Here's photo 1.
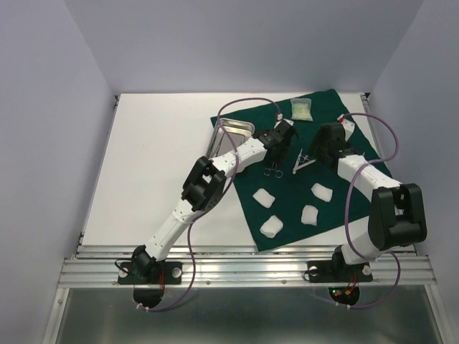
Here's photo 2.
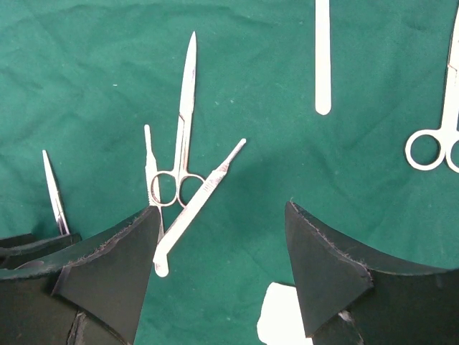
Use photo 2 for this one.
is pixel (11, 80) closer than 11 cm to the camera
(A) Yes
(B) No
B
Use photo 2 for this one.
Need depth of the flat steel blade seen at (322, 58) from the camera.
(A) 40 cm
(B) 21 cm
B
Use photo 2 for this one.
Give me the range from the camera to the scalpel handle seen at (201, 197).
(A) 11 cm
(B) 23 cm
B
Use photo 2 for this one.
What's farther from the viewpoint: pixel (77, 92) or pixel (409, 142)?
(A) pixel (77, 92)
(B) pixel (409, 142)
A
